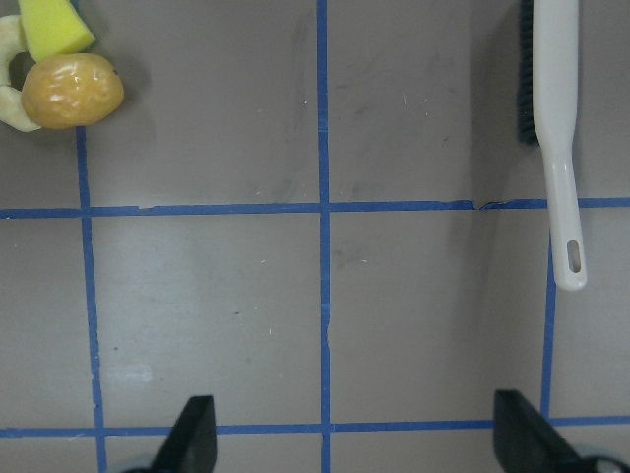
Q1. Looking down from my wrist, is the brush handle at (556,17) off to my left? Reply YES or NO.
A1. NO

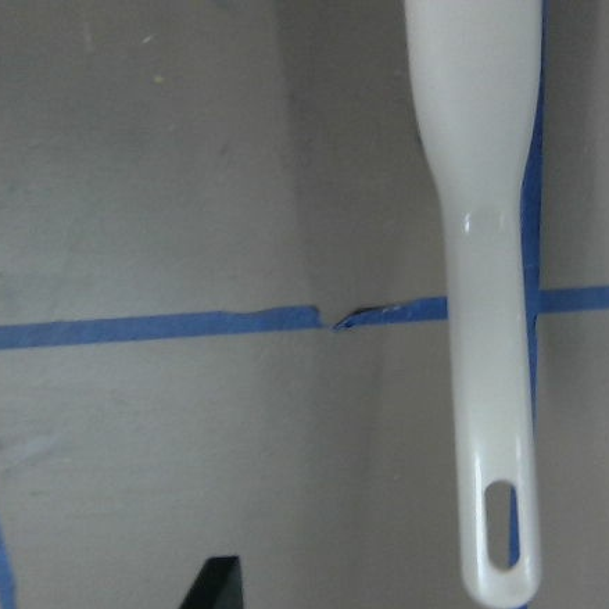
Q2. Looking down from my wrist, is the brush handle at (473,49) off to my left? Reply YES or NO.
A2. NO

